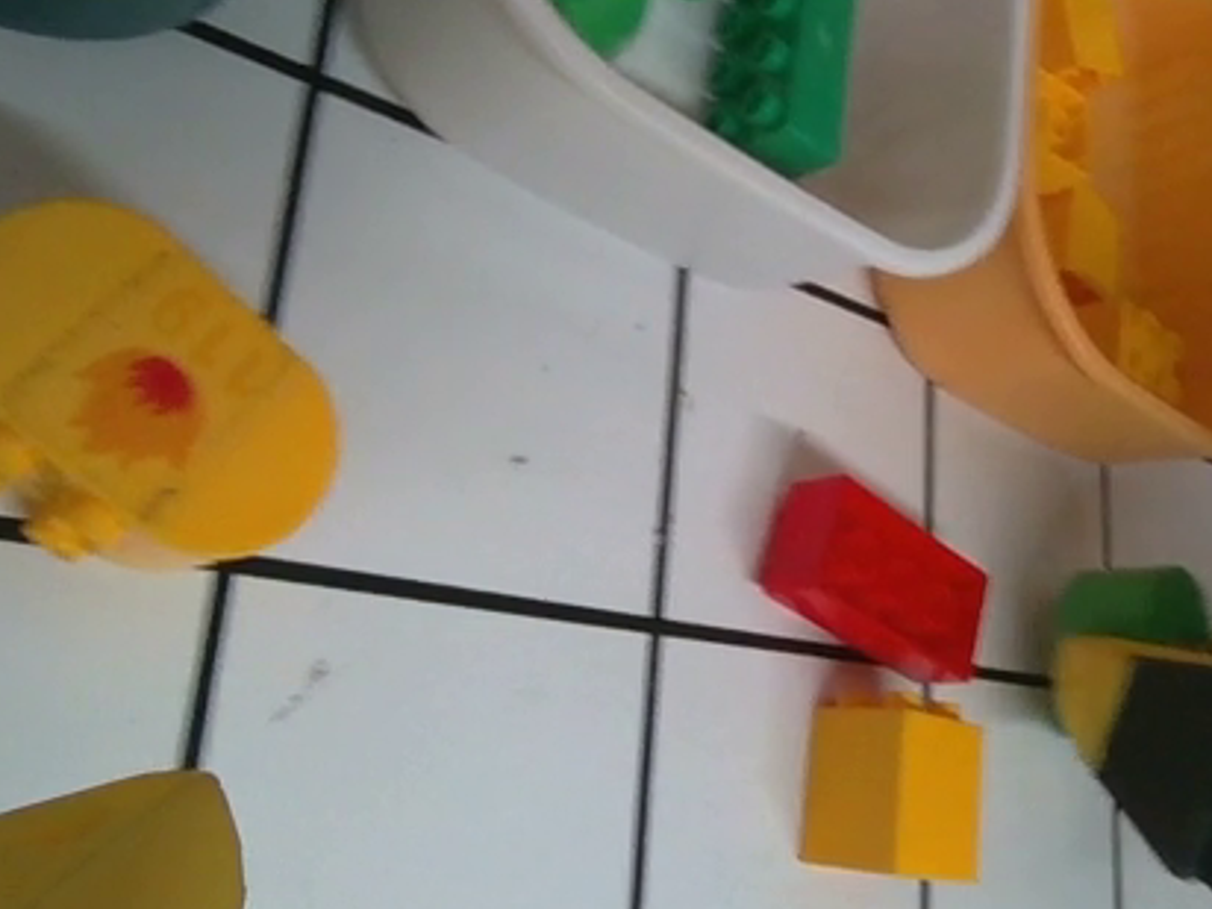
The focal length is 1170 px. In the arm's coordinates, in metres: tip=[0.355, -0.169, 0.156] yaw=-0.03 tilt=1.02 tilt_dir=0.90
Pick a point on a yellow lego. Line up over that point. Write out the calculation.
Yellow lego: at (116, 419)
Going straight down, the gripper lands at: (153, 787)
Gap right in the picture: about -0.023 m
Gap up in the picture: about 0.053 m
Picture right, in the arm's axes = (cos(yaw), sin(yaw)) = (cos(-0.03), sin(-0.03)) = (1.000, -0.030)
Picture up, in the arm's axes = (-sin(yaw), cos(yaw)) = (0.030, 1.000)
Move = gap right * picture right + gap up * picture up = -0.023 * (1.000, -0.030) + 0.053 * (0.030, 1.000) = (-0.021, 0.054) m
New position = tip + move = (0.355, -0.169) + (-0.021, 0.054) = (0.334, -0.115) m
Length of the move = sqrt((-0.021)^2 + 0.054^2) = 0.058 m
Lined up before moving (within 0.02 m)? 0.058 >= 0.02, so no
